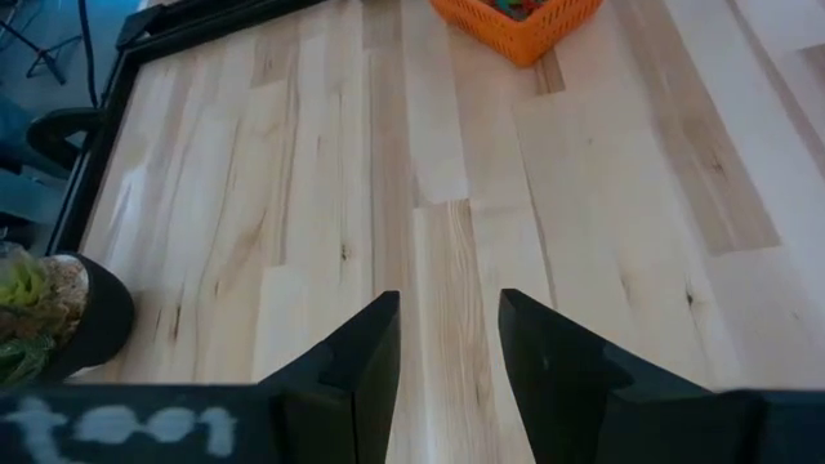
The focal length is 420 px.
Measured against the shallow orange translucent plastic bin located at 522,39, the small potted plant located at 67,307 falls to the left in the image.
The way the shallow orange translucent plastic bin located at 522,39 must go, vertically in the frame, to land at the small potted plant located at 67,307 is down.
